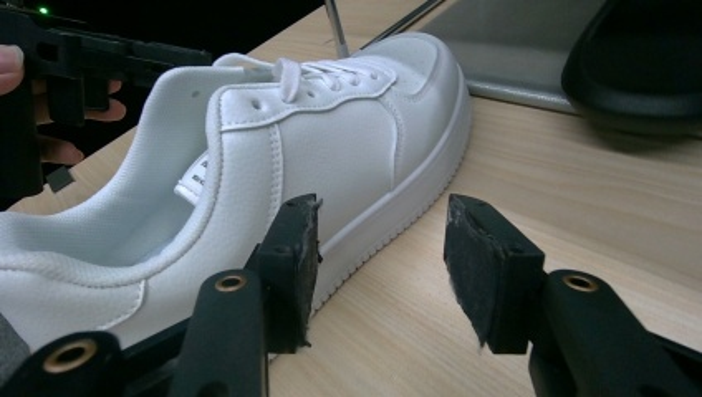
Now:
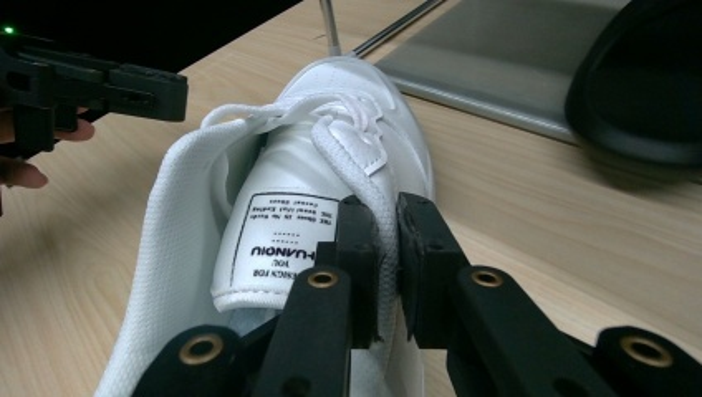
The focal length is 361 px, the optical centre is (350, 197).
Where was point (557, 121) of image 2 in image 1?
[557, 93]
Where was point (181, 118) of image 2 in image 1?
hidden
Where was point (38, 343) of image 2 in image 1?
hidden
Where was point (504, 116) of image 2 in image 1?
[505, 94]
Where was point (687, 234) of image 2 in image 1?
[691, 187]
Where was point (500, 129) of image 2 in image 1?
[502, 107]
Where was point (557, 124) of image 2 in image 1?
[556, 96]
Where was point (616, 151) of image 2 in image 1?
[611, 111]
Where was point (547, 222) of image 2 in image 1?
[548, 186]
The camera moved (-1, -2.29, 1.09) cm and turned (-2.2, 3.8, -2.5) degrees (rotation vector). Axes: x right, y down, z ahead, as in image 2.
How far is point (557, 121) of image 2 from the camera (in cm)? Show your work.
Same point in image 1: (557, 93)
Lens distortion: small
With the camera's turn undone = (557, 93) rotated by (2.2, -3.8, 2.5) degrees = (533, 90)
Parallax in y = 90 - 121 = -31 px
Pixels from centre = 90 - 197 = -107 px
Depth = (focal length × move down - pixels from centre × move ahead) / parallax = (361 × (-2.29) - (-107) × 1.09) / (-31) = (-826.69 - (-116.63)) / (-31) = -710.06 / (-31) = 22.9 cm
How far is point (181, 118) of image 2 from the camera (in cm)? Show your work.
Same point in image 1: hidden, so can't triangulate
Estimated depth ≈ 21.7 cm
